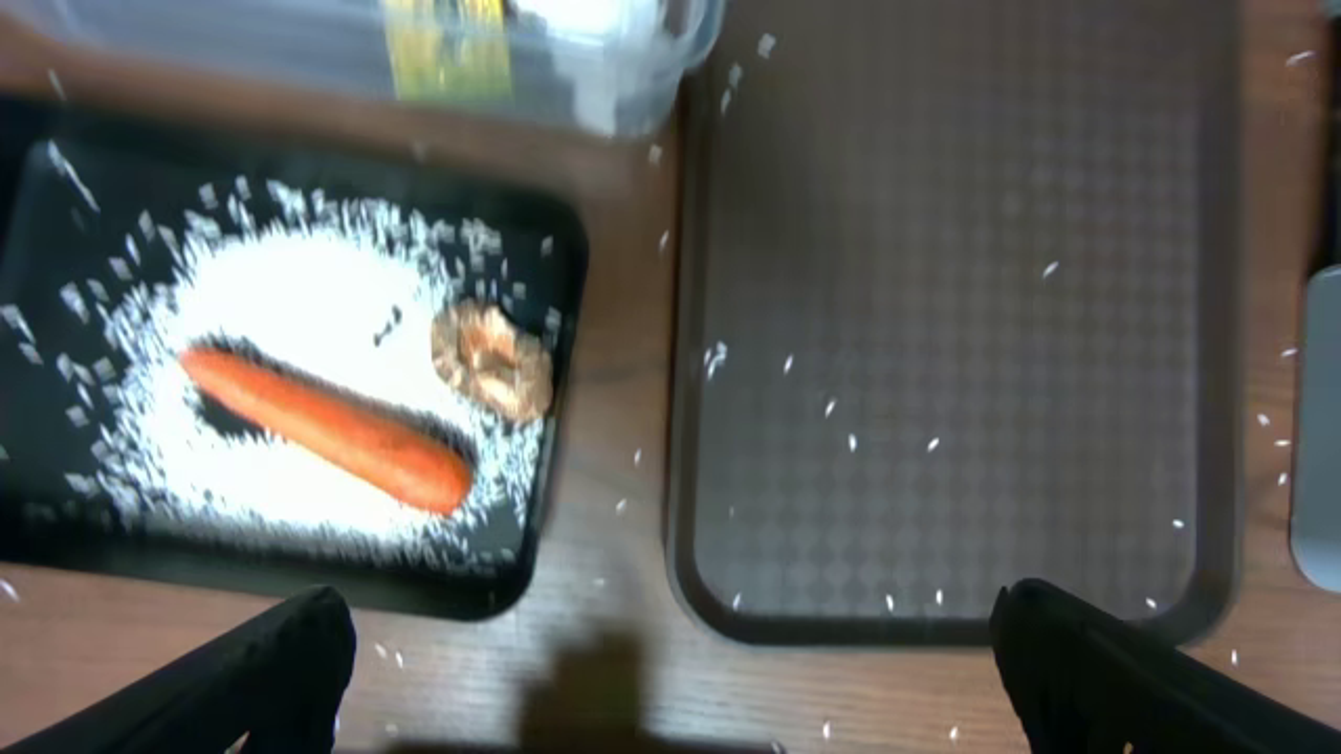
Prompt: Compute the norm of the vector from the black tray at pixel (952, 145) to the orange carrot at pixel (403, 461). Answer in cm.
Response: Looks like 31.2 cm.

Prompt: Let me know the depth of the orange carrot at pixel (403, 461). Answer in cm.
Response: About 29.1 cm from the camera.

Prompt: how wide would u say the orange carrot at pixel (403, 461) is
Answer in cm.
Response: 2.4 cm, roughly.

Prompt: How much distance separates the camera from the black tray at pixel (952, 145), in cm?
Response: Its depth is about 35.5 cm.

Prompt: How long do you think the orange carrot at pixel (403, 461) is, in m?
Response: My estimate is 0.139 m.

